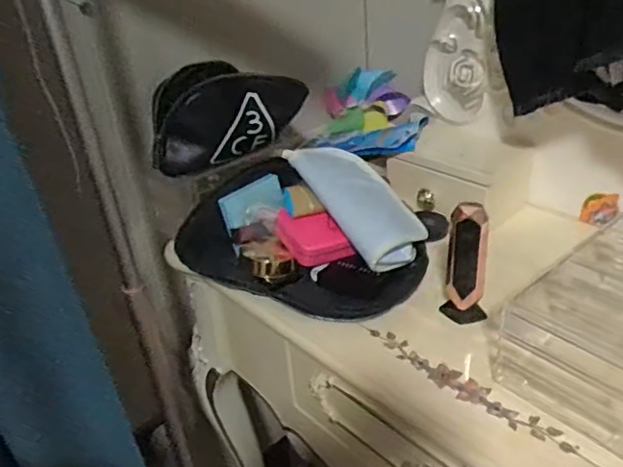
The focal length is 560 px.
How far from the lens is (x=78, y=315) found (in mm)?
653

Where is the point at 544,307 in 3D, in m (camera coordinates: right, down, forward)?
(0.270, 0.086, 0.650)

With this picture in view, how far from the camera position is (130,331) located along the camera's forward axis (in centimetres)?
74.8

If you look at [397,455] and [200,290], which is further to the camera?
[200,290]

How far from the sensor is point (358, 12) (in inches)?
39.60

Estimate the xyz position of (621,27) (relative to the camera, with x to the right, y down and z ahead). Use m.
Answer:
(0.326, -0.217, 0.589)

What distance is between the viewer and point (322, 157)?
2.395ft

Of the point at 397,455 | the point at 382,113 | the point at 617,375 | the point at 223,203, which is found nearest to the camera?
the point at 617,375

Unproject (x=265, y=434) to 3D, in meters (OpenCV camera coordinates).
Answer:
(-0.098, 0.430, 1.198)

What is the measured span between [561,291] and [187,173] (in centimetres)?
50.6

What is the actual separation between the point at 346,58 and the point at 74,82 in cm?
55.4

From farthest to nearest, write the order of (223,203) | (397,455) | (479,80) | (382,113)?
(382,113) > (479,80) > (223,203) > (397,455)

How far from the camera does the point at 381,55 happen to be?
1058 mm

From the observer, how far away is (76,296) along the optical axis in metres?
0.640

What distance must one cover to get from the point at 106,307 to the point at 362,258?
31.9cm

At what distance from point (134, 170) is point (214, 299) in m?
0.227

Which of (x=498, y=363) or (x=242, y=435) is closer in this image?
(x=498, y=363)

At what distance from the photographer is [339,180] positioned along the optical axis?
28.13 inches

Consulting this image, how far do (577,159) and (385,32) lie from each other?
1.437ft

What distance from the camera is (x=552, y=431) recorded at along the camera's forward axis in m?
0.510

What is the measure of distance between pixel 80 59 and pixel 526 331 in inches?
22.25

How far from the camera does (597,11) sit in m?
0.608

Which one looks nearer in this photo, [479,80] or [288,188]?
[288,188]
